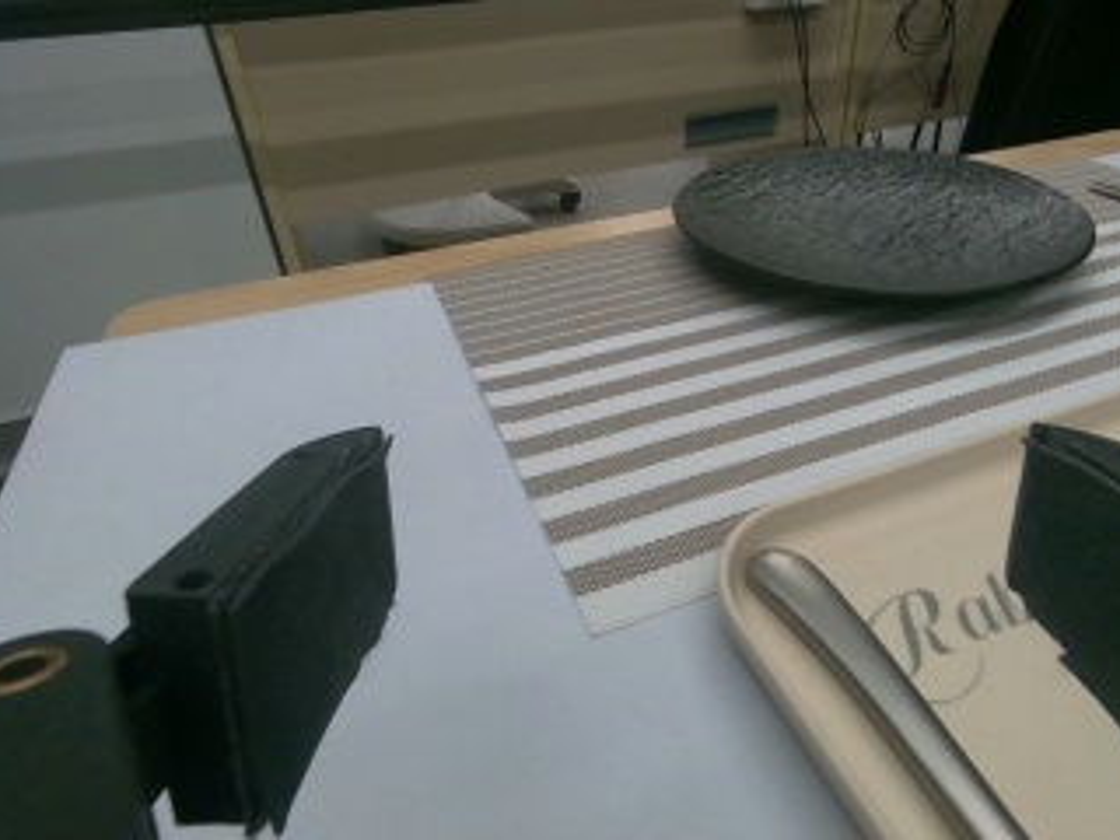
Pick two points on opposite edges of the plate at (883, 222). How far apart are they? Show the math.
Actual size ≈ 19.9 cm
Edges: (677, 199), (1091, 245)
Size in the image = √((1091 - 677)² + (245 - 199)²) = 417 px
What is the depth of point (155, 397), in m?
0.308
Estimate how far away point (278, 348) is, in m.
0.339
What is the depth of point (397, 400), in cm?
29.9
